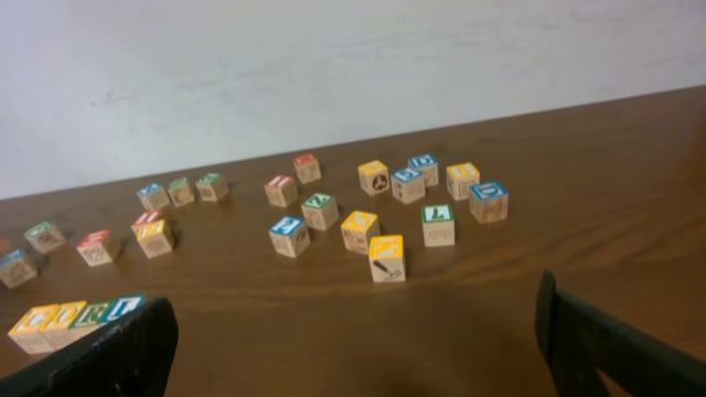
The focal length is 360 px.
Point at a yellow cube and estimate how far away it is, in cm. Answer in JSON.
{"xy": [361, 225], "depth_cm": 36.1}
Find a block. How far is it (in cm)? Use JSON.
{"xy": [288, 232], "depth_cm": 37.3}
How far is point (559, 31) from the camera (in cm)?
52.8
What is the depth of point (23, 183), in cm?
66.9
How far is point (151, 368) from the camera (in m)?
0.081
